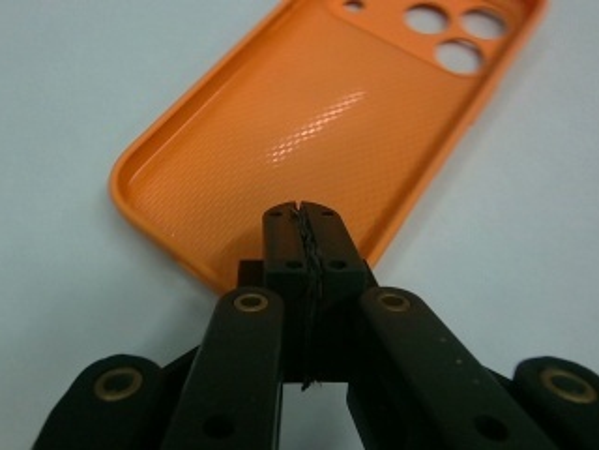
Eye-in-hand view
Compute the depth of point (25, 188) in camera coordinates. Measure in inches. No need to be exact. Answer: 5 inches
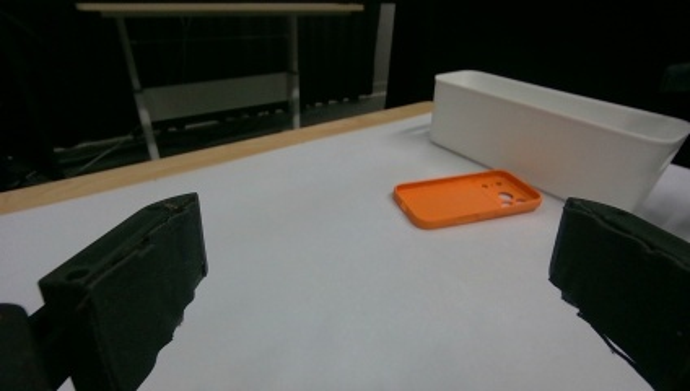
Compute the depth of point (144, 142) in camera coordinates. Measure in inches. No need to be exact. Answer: 78 inches
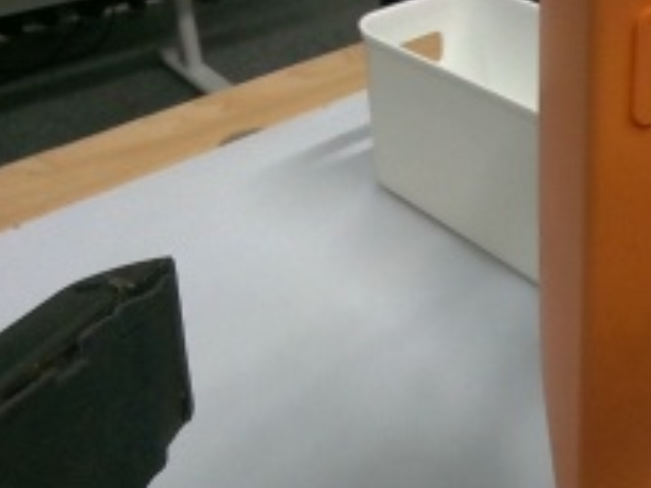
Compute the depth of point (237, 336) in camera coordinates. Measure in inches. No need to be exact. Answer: 13 inches
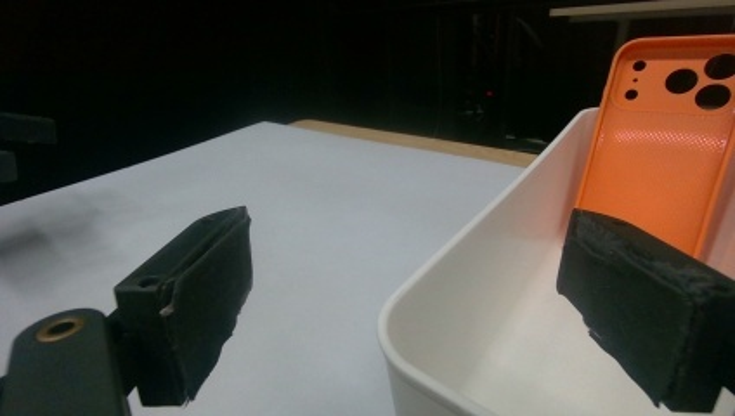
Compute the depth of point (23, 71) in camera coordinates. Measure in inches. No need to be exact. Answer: 33 inches
